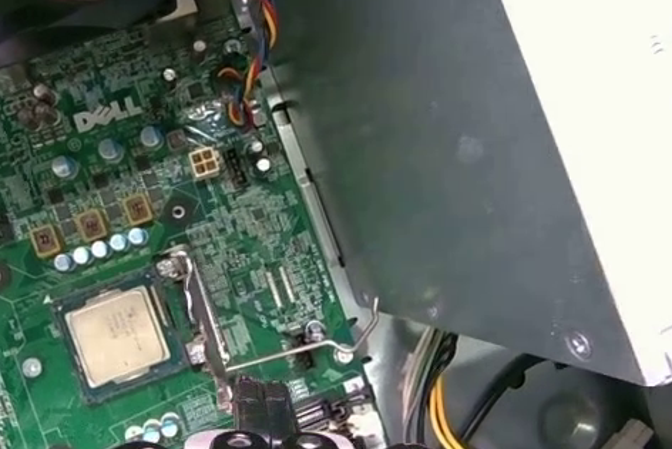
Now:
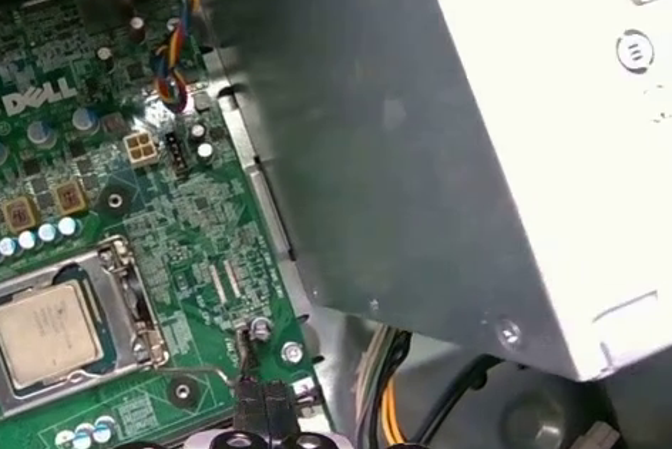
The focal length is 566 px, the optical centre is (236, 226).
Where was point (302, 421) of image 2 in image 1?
[354, 418]
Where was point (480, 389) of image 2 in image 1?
[519, 388]
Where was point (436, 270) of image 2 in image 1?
[505, 285]
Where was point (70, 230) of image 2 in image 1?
[138, 239]
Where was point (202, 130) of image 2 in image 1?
[261, 146]
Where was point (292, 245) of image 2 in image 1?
[342, 253]
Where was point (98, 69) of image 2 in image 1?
[162, 88]
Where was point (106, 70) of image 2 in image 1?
[169, 89]
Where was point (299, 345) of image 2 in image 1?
[349, 347]
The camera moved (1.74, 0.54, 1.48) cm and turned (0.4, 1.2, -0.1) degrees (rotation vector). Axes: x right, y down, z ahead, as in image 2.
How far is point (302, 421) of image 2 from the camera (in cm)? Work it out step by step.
Same point in image 1: (354, 418)
Lens distortion: small
With the camera's turn undone = (354, 418) rotated by (-0.4, -1.2, 0.1) degrees = (342, 422)
Disparity in x = 342 - 302 = 40 px
Pixels from centre = 342 - 236 = 106 px
Depth = (focal length * move right - pixels from centre * move ahead) / disparity = (566 * 1.74 - 106 * 1.48) / 40 = (984.84 - 156.88) / 40 = 827.96 / 40 = 20.7 cm
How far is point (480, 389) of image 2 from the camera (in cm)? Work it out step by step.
Same point in image 1: (519, 388)
Lens distortion: small
With the camera's turn undone = (519, 388) rotated by (-0.4, -1.2, 0.1) degrees = (505, 391)
Disparity in x = 505 - 480 = 25 px
Pixels from centre = 505 - 236 = 269 px
Depth = (focal length * move right - pixels from centre * move ahead) / disparity = (566 * 1.74 - 269 * 1.48) / 25 = (984.84 - 398.12) / 25 = 586.72 / 25 = 23.5 cm
